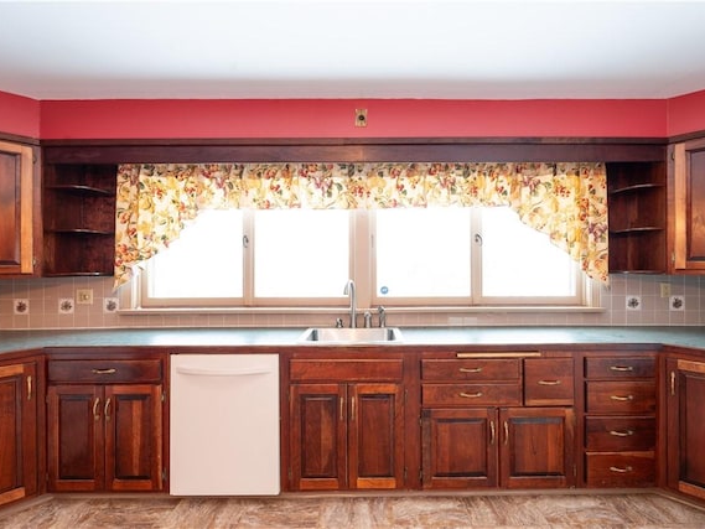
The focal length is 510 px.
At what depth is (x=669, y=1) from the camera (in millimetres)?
2019

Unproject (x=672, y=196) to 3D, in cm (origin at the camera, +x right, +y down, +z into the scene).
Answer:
(191, -41, 301)

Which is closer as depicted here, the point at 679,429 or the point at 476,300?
the point at 679,429

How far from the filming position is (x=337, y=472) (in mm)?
2802

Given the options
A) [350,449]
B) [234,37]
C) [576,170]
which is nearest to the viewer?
[234,37]

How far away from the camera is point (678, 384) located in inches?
107

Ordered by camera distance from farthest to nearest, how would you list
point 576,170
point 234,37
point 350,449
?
point 576,170 → point 350,449 → point 234,37

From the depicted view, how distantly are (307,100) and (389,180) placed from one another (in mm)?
709

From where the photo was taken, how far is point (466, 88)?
2.95 meters

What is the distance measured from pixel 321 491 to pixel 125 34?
2.48m

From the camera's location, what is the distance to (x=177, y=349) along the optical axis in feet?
9.31

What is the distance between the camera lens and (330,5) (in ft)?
6.84

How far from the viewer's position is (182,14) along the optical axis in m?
2.17

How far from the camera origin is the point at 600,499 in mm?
2778

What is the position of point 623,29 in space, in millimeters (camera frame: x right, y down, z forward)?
(1205, -1045, 2242)

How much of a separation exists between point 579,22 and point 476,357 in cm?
170

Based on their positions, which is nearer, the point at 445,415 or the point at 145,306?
the point at 445,415

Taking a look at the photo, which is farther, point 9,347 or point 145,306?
point 145,306

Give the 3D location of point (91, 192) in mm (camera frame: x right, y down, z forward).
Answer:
(-1708, -470, 3412)

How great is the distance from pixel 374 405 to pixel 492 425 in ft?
2.15

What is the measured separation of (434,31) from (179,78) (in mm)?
1430

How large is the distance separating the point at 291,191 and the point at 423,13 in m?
1.49

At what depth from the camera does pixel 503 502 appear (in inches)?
109
